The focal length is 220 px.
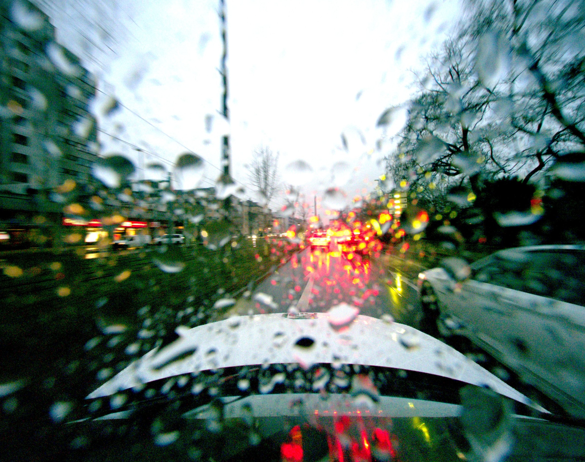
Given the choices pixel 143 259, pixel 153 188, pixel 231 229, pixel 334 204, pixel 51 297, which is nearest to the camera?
pixel 51 297

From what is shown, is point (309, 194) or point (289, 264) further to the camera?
point (309, 194)

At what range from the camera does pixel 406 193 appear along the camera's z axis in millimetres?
22620

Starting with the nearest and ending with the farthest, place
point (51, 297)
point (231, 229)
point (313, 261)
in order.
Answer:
point (51, 297) < point (231, 229) < point (313, 261)

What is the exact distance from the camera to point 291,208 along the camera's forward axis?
2297cm

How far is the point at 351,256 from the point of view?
50.8ft

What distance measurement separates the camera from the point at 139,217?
39944 mm

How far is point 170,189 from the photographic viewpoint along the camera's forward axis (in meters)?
21.1

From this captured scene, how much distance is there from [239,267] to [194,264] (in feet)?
9.46

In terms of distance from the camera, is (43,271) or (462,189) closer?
(43,271)

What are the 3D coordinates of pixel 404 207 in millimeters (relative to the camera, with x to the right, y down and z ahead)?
(11205, -2299, 22659)

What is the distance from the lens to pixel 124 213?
37013mm

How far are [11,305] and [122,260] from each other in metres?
8.93

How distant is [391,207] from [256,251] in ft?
49.2

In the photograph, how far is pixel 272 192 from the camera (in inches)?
494

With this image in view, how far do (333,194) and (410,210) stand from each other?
4664cm

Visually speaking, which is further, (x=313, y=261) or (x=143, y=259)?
(x=313, y=261)

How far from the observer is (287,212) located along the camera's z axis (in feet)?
75.2

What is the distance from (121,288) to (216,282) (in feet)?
8.40

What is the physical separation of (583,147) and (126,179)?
103 feet

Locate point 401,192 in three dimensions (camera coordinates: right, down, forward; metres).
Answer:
(10.86, -3.80, 22.75)

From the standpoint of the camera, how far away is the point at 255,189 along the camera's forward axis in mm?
13441

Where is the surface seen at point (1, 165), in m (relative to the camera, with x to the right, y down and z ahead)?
(-43.09, -9.24, 31.96)
